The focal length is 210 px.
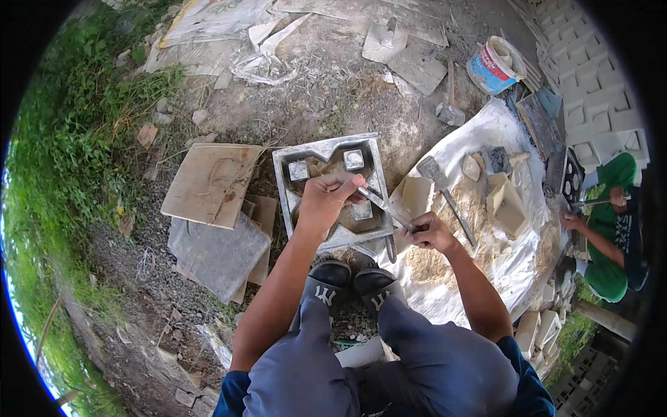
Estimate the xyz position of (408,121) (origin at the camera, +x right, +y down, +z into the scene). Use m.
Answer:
(0.241, -0.287, 0.572)

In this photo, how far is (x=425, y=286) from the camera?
1.911ft

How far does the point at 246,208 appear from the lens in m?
0.524

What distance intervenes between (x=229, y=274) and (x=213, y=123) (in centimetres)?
47.3

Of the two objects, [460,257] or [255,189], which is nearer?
[460,257]

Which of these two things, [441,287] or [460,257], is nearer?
[460,257]

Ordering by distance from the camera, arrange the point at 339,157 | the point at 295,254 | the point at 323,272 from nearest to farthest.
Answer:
the point at 295,254 < the point at 339,157 < the point at 323,272

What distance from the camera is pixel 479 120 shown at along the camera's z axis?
52.9 cm

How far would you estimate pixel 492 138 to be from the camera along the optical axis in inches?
21.97

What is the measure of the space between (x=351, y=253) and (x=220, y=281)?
0.379 meters

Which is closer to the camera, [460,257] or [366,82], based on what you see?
[460,257]

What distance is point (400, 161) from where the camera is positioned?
22.83 inches

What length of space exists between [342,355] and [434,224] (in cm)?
47.1

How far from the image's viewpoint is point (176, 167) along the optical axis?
57.6 centimetres

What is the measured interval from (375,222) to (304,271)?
0.772ft

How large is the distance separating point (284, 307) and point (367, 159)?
0.382 metres

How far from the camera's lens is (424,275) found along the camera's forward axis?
23.05 inches

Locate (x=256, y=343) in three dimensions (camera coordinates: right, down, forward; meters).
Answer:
(-0.115, 0.203, 0.282)

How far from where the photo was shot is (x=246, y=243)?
519 mm

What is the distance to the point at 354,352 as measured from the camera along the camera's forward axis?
0.551m

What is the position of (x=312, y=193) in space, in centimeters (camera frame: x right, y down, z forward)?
(-2.6, -3.6, 33.7)

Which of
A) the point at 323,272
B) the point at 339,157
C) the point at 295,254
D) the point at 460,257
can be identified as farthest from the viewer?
the point at 323,272

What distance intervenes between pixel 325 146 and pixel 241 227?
0.950 feet
